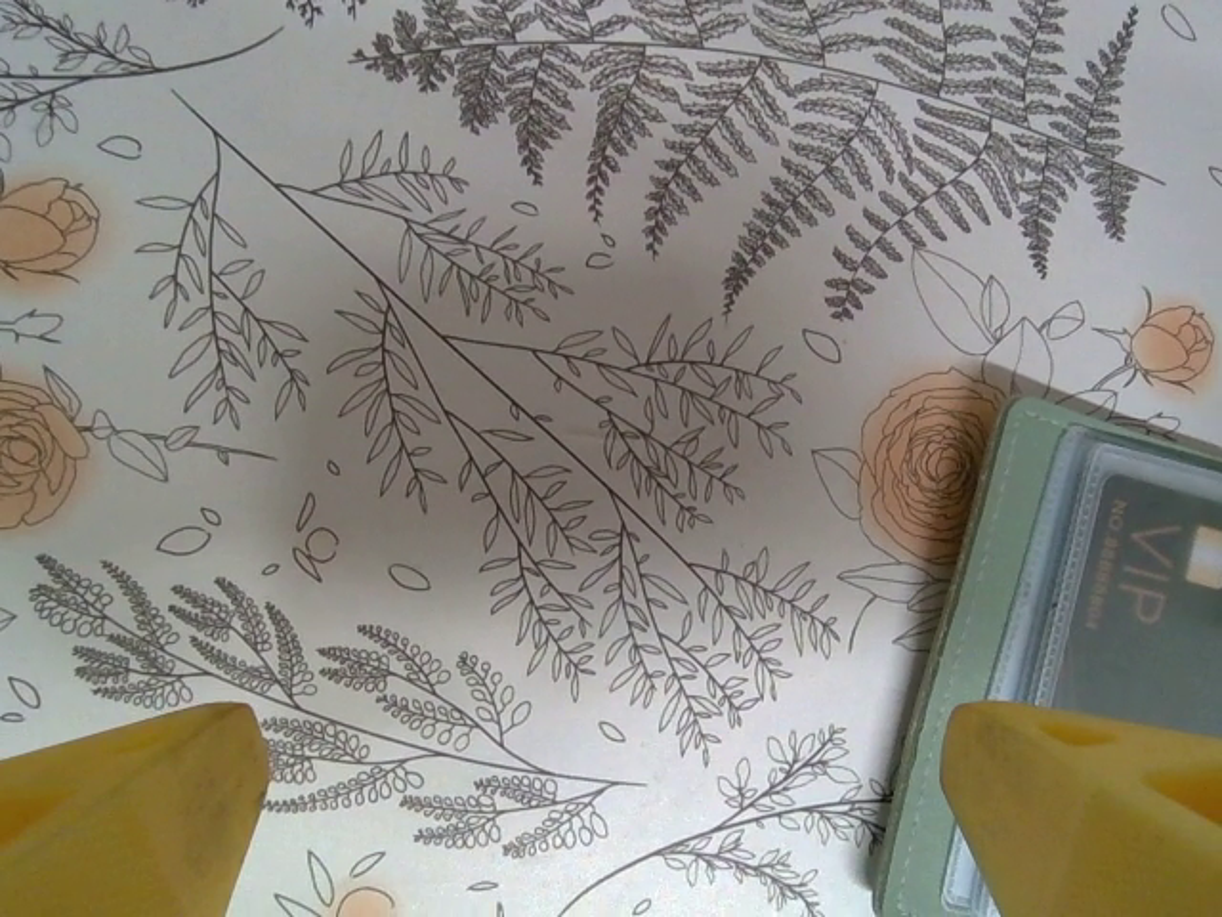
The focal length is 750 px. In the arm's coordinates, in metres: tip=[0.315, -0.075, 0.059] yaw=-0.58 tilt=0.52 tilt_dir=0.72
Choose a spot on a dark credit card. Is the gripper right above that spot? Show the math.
Dark credit card: pixel (1142, 650)
Going straight down, the gripper lands at: (592, 656)
Offset right in the picture ≈ 0.106 m
Offset up in the picture ≈ -0.003 m
Picture right, in the arm's axes = (cos(yaw), sin(yaw)) = (cos(-0.58), sin(-0.58)) = (0.836, -0.548)
Picture up, in the arm's axes = (-sin(yaw), cos(yaw)) = (0.548, 0.836)
Move = offset right × picture right + offset up × picture up = 0.106 × (0.836, -0.548) + (-0.003) × (0.548, 0.836) = (0.087, -0.061) m
Goal = tip + move = (0.315, -0.075) + (0.087, -0.061) = (0.402, -0.136) m
Length of the move = √(0.087² + (-0.061)²) = 0.106 m
Lined up (within 0.02 m)? 0.106 ≥ 0.02, so no
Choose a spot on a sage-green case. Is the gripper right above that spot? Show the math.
Sage-green case: pixel (1007, 526)
Going straight down, the gripper lands at: (592, 656)
Offset right in the picture ≈ 0.078 m
Offset up in the picture ≈ 0.023 m
Picture right, in the arm's axes = (cos(yaw), sin(yaw)) = (cos(-0.58), sin(-0.58)) = (0.836, -0.548)
Picture up, in the arm's axes = (-sin(yaw), cos(yaw)) = (0.548, 0.836)
Move = offset right × picture right + offset up × picture up = 0.078 × (0.836, -0.548) + 0.023 × (0.548, 0.836) = (0.078, -0.024) m
Goal = tip + move = (0.315, -0.075) + (0.078, -0.024) = (0.393, -0.099) m
Length of the move = √(0.078² + (-0.024)²) = 0.082 m
Lined up (within 0.02 m)? 0.082 ≥ 0.02, so no
